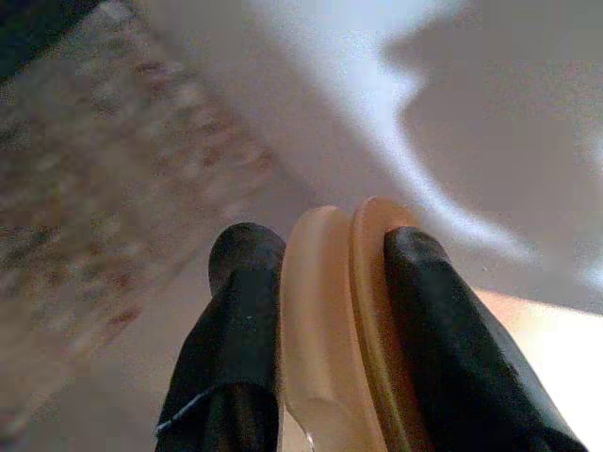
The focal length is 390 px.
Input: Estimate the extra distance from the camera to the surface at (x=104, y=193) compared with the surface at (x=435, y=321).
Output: 0.644 m
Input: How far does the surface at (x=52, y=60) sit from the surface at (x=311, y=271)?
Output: 0.880 m
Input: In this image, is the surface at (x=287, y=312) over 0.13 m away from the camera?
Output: No
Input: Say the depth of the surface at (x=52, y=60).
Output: 0.728 m
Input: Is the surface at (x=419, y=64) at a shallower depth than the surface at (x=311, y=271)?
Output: No
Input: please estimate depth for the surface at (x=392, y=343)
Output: 0.067 m
